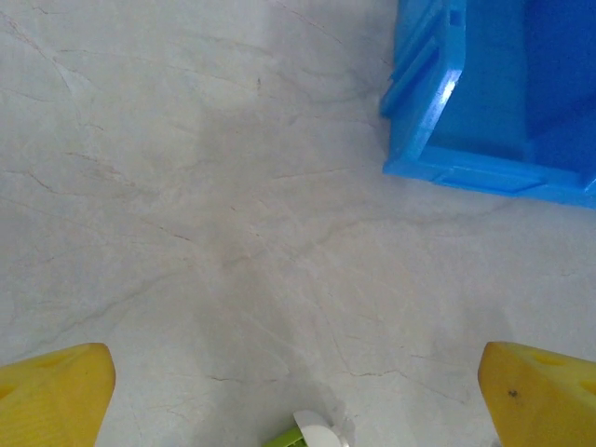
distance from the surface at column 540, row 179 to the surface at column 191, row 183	26 centimeters
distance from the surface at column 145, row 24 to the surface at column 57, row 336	25 centimeters
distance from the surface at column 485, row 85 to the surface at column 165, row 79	28 centimeters
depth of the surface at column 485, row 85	33 centimeters
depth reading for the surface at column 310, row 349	27 centimeters
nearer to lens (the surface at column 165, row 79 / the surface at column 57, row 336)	the surface at column 57, row 336
